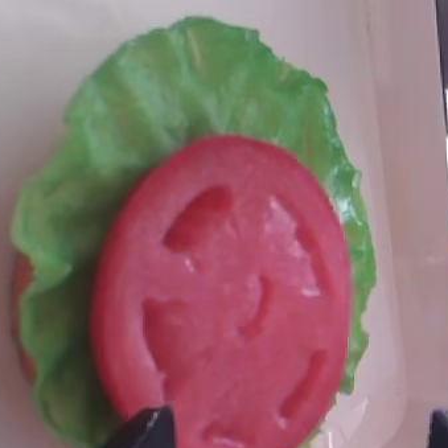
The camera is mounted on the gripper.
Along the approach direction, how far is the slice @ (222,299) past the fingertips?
0.034 meters from the fingertips.
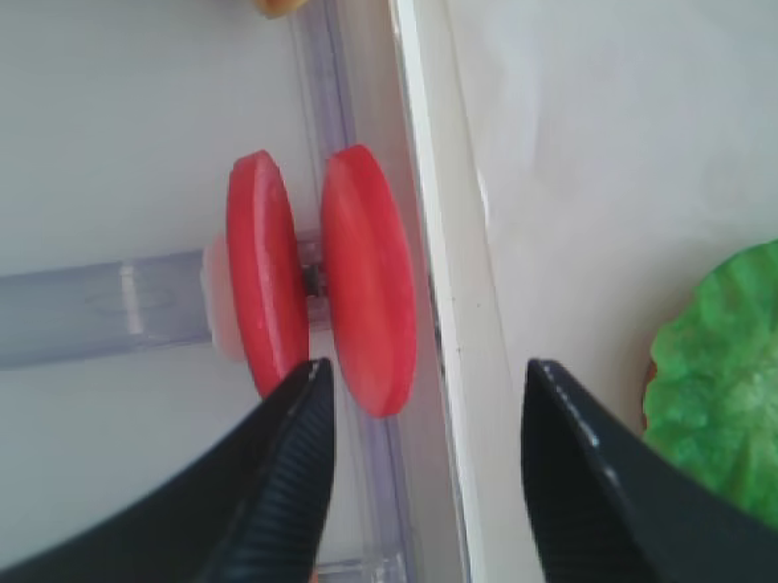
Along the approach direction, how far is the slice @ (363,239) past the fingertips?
0.058 meters from the fingertips.
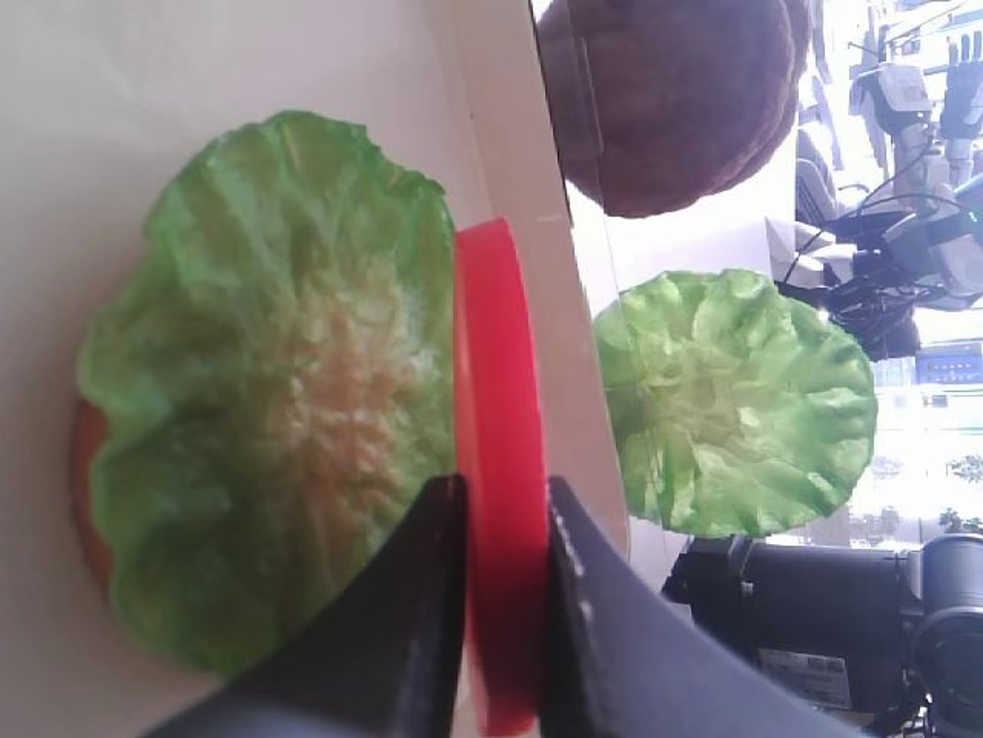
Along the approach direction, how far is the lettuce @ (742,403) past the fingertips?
0.165 meters from the fingertips.
